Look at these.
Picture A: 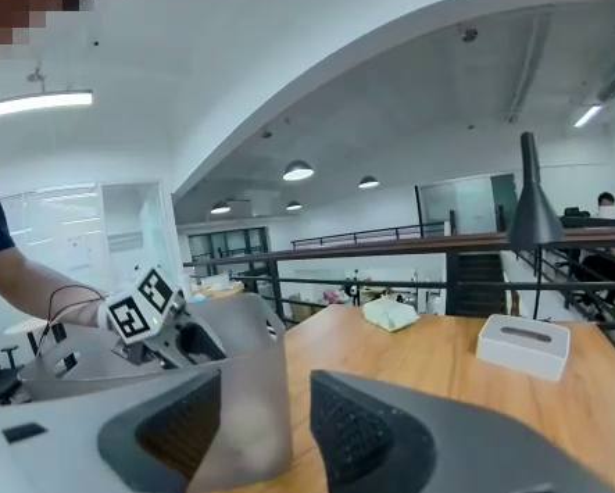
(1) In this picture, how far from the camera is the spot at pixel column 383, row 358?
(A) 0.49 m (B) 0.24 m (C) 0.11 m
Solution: A
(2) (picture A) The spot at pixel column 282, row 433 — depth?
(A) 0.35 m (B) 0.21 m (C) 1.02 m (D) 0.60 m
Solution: B
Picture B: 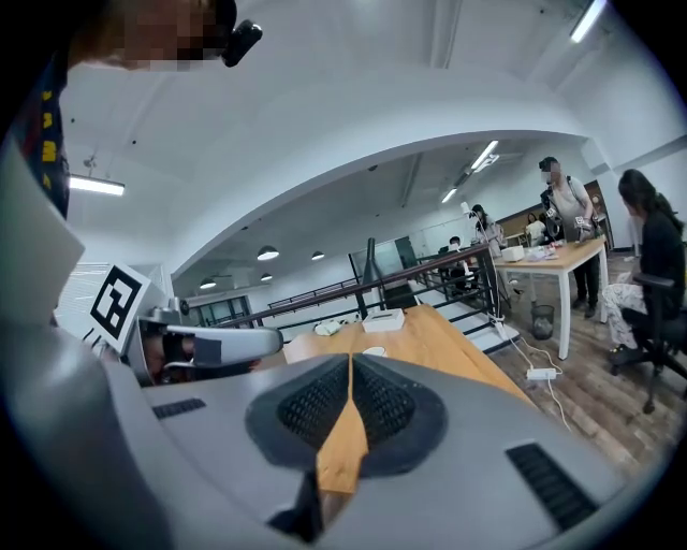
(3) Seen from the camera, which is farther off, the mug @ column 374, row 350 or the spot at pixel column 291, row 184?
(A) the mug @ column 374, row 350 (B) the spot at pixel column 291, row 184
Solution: B
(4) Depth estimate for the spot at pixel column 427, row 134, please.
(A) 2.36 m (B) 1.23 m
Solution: B
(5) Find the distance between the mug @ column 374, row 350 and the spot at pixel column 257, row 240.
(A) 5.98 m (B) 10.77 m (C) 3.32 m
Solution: A
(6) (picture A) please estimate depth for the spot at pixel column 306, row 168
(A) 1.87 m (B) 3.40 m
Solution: B
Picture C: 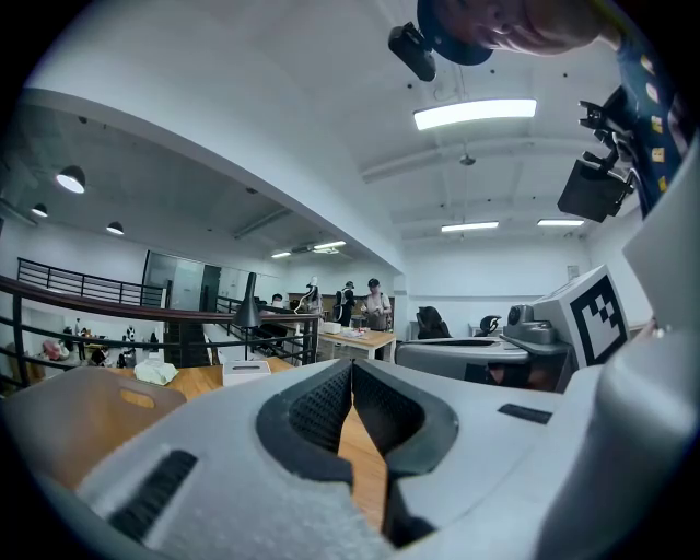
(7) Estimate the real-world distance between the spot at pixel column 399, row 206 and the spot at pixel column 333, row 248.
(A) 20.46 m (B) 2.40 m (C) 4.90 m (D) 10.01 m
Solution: B
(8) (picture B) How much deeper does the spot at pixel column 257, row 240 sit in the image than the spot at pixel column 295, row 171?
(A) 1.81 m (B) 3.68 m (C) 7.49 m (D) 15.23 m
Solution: B
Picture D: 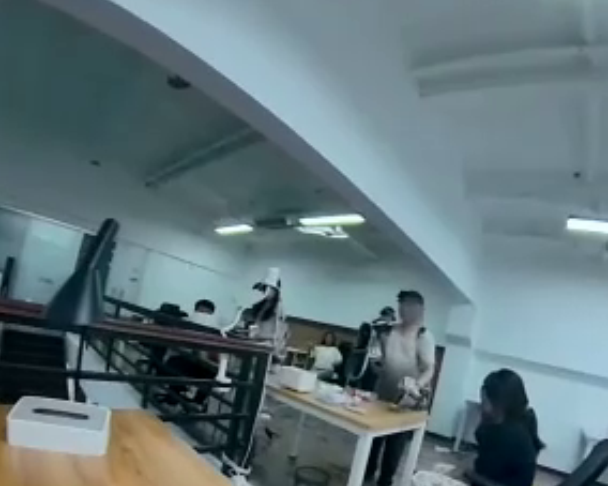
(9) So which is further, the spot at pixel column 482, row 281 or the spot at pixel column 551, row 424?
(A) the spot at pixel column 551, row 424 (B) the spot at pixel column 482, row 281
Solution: B
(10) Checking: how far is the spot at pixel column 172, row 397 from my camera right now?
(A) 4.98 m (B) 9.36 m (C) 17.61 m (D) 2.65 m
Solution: D
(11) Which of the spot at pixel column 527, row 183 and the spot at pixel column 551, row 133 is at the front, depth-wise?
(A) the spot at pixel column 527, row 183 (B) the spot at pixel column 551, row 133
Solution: B
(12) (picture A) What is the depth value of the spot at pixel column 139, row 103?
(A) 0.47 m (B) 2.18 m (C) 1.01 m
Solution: B
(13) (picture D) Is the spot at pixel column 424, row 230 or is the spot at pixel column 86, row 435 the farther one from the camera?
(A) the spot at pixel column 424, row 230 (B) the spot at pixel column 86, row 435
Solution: A
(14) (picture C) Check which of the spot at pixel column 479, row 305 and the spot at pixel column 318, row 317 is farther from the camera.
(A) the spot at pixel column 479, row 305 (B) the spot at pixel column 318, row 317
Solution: A
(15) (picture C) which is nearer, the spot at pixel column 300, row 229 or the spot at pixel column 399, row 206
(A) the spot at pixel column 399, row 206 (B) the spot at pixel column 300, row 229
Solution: A
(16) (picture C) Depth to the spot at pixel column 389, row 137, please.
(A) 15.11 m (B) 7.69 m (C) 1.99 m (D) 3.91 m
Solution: C
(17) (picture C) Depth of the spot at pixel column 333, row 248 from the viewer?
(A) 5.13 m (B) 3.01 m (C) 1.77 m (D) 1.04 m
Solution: A
